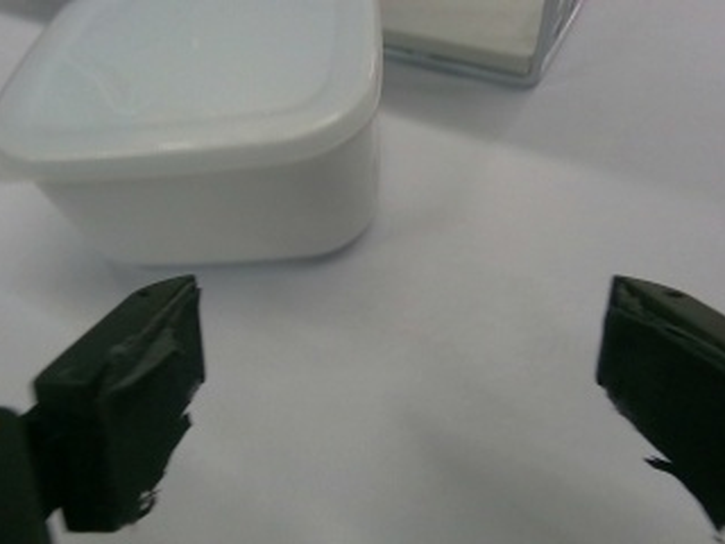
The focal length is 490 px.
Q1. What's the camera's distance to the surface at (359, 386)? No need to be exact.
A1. approximately 6 inches

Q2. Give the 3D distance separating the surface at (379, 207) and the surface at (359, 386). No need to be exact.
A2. approximately 3 inches

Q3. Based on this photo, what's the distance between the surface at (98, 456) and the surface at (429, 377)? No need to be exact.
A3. approximately 4 inches

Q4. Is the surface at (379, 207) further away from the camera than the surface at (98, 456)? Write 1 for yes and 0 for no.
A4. 1

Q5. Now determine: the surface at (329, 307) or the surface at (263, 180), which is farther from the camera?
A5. the surface at (329, 307)

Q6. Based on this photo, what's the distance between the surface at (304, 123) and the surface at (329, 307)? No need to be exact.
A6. approximately 3 inches

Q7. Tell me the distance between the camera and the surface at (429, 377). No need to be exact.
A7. approximately 6 inches

